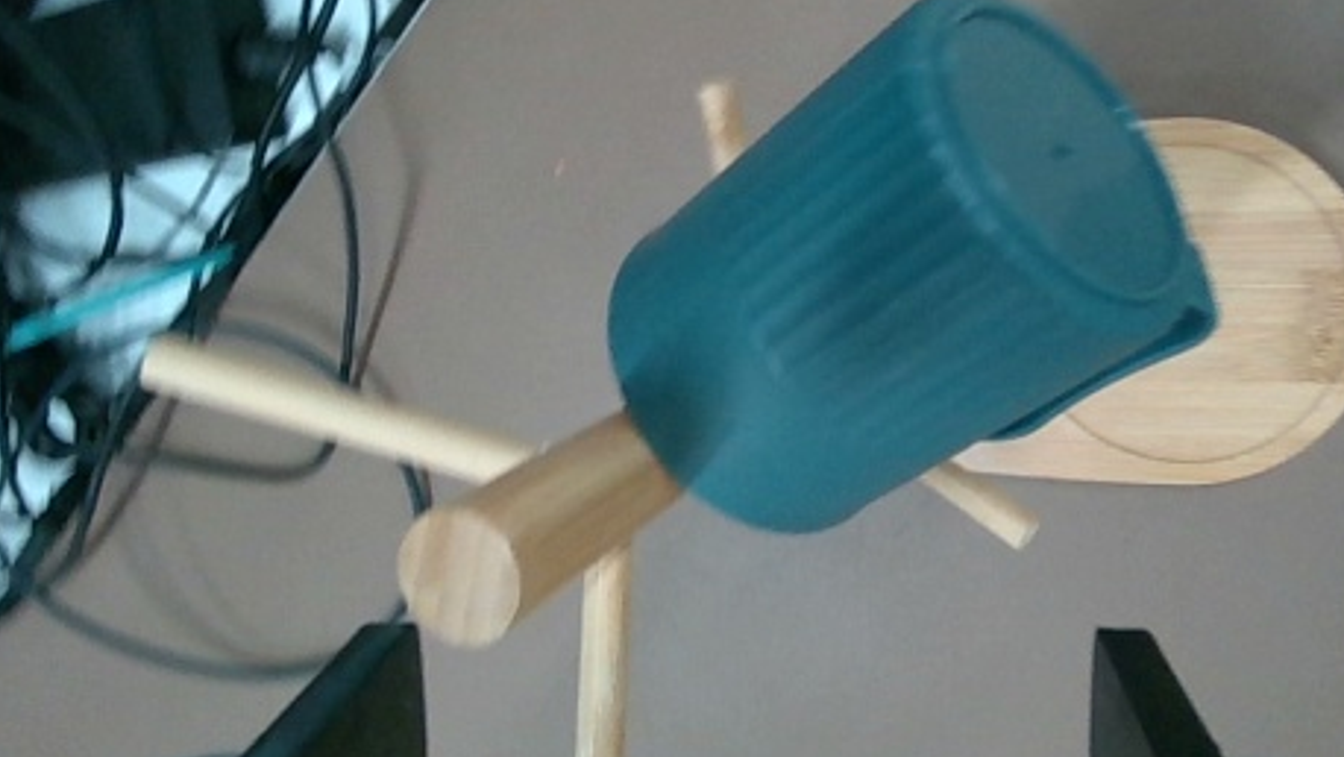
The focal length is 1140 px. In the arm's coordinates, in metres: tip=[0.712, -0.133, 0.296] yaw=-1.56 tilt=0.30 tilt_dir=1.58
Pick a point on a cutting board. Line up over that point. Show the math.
Cutting board: at (1225, 412)
Going straight down, the gripper lands at: (1031, 354)
Gap right in the image ≈ 0.073 m
Gap up in the image ≈ -0.017 m
Image right, in the arm's axes = (cos(yaw), sin(yaw)) = (cos(-1.56), sin(-1.56)) = (0.011, -1.000)
Image up, in the arm's axes = (-sin(yaw), cos(yaw)) = (1.000, 0.011)
Move = gap right × image right + gap up × image up = 0.073 × (0.011, -1.000) + (-0.017) × (1.000, 0.011) = (-0.016, -0.073) m
Goal = tip + move = (0.712, -0.133) + (-0.016, -0.073) = (0.696, -0.206) m
Length of the move = √((-0.016)² + (-0.073)²) = 0.075 m
Already lined up (within 0.02 m)? 0.075 ≥ 0.02, so no
